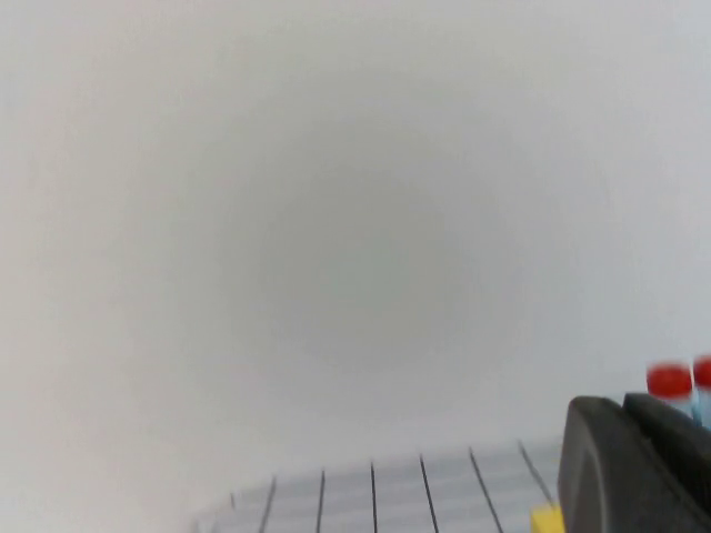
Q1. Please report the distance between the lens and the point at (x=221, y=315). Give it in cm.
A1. It's about 58.3cm away.

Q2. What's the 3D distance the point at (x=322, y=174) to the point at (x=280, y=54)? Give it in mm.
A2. roughly 100mm

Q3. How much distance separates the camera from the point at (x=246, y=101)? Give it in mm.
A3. 546mm, roughly.

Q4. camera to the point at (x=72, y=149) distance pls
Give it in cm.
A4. Its depth is about 54.9cm.

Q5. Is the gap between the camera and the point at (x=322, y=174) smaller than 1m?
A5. Yes.

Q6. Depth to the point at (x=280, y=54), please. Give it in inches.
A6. It's 21.2in away.

